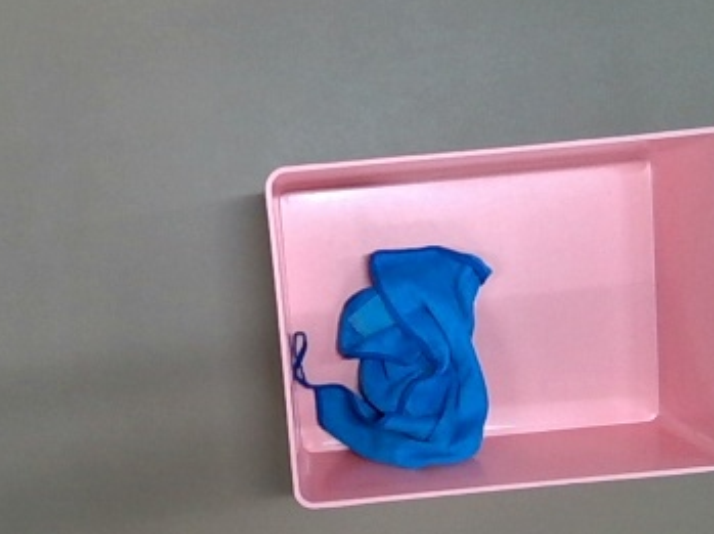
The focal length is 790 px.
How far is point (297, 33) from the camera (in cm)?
62.3
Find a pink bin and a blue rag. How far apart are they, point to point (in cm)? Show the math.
Pink bin: at (606, 236), depth ≈ 64.1 cm
Blue rag: at (414, 416), depth ≈ 61.0 cm
Gap across the image ≈ 21.6 cm
Depth gap = 64.1 − 61.0 = 3.1 cm
Straight-line distance = √(gap across the image² + depth gap²) = √(21.6² + 3.1²) = 21.8 cm
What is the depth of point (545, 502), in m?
0.67
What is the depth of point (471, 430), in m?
0.61
